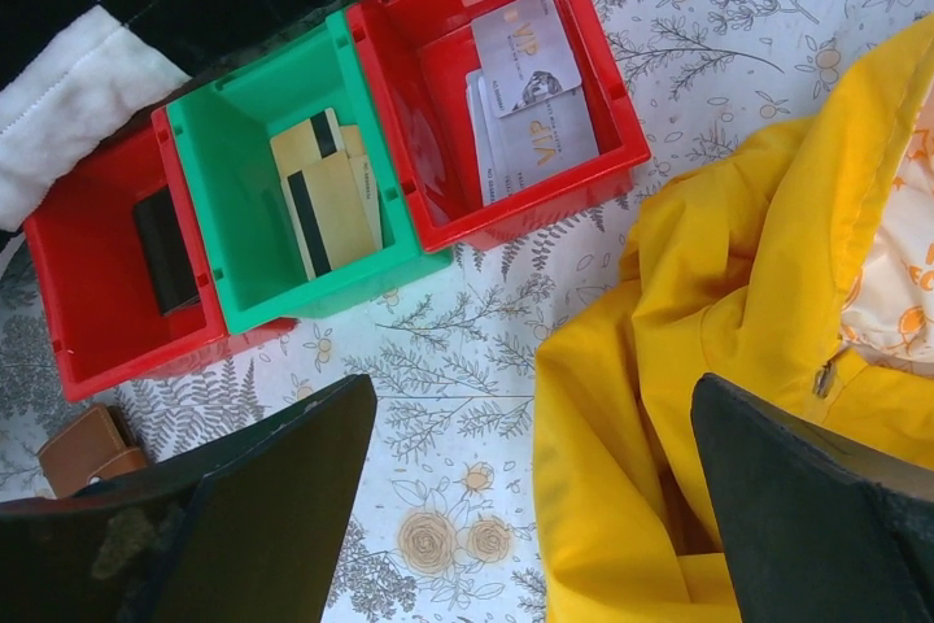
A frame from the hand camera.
If someone blew on the tan card @ 308,142 from the side facing the middle of the photo, which way would it drift in the image, left or right?
=> Left.
Is the gripper's left side, from the camera's view, the side facing the tan card @ 308,142?
=> Yes.
